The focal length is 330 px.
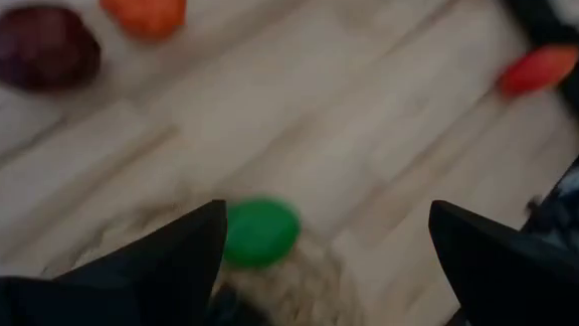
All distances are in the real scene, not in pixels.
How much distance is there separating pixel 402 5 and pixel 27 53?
1.418 ft

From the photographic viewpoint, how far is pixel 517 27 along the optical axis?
507 mm

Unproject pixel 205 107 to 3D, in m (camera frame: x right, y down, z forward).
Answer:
(-0.093, -0.062, 0.366)

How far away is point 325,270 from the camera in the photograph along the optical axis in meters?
0.375

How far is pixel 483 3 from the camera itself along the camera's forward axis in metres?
0.491

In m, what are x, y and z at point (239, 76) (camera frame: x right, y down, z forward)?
(-0.057, -0.099, 0.378)

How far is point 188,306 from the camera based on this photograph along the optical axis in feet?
0.263

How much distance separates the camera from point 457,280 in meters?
0.091

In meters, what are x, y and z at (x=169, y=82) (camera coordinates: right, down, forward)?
(-0.130, -0.088, 0.357)

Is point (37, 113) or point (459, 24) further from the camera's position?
point (459, 24)

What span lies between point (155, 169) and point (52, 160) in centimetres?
9.3

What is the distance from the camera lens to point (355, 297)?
0.384 meters

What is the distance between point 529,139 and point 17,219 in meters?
0.667

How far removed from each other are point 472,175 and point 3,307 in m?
0.518

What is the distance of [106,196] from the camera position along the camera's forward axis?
1.092ft

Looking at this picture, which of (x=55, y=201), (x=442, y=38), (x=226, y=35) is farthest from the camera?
(x=442, y=38)

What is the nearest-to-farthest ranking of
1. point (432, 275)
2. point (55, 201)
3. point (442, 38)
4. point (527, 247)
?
point (527, 247)
point (55, 201)
point (432, 275)
point (442, 38)

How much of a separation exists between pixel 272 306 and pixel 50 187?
25.3cm

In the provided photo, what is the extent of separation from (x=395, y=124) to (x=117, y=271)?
41.4 centimetres

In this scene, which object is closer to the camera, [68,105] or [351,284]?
[68,105]

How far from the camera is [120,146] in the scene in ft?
1.114

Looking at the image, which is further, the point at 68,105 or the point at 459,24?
the point at 459,24

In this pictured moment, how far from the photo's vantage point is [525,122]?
0.497 meters
